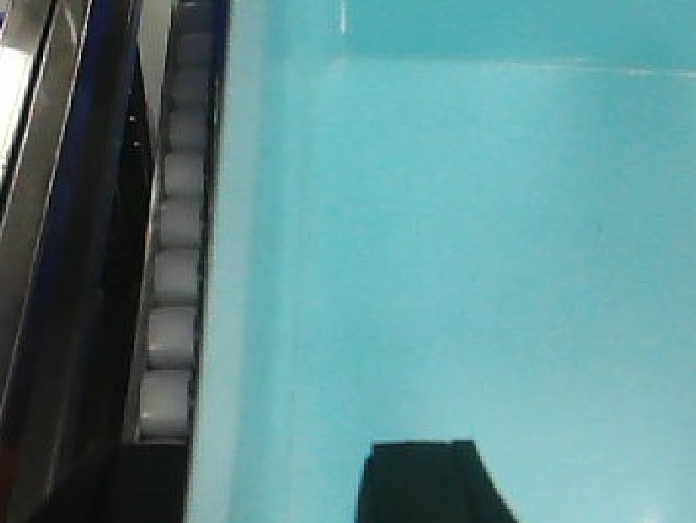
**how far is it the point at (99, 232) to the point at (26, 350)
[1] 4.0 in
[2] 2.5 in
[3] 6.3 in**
1

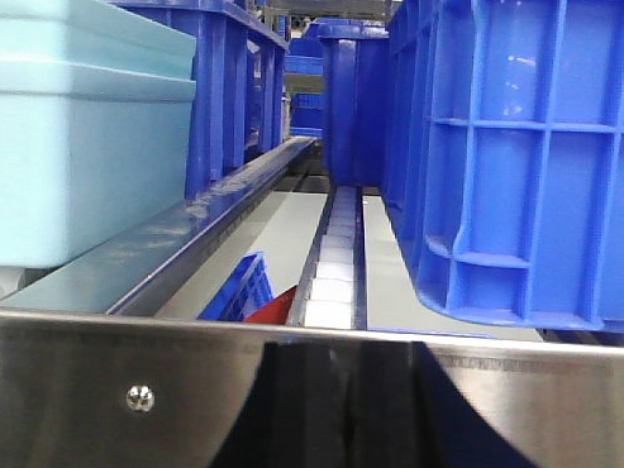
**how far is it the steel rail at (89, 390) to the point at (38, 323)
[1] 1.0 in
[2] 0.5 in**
1

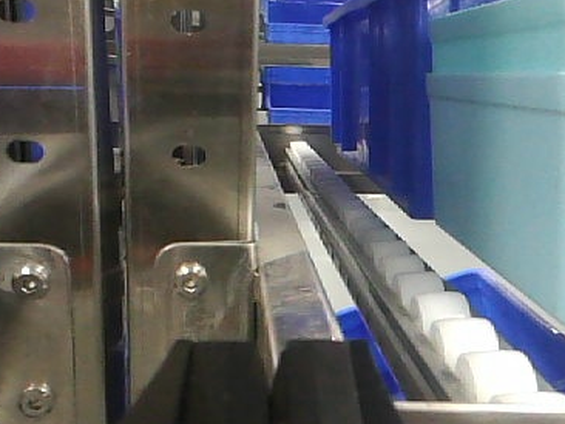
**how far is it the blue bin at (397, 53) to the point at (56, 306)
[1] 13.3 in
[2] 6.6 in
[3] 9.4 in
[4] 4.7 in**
1

